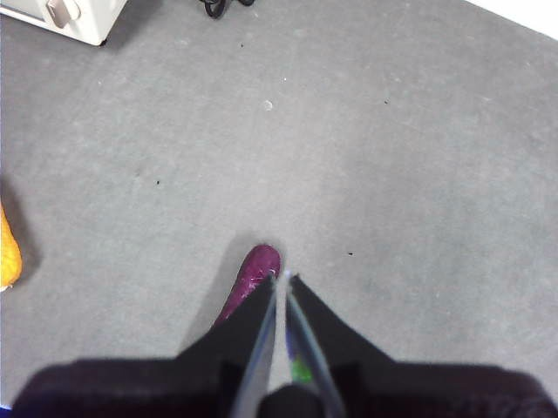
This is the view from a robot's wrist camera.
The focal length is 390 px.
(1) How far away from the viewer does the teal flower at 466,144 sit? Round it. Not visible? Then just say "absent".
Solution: absent
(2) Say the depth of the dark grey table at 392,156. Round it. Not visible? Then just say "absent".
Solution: 0.56 m
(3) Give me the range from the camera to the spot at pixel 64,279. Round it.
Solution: 0.41 m
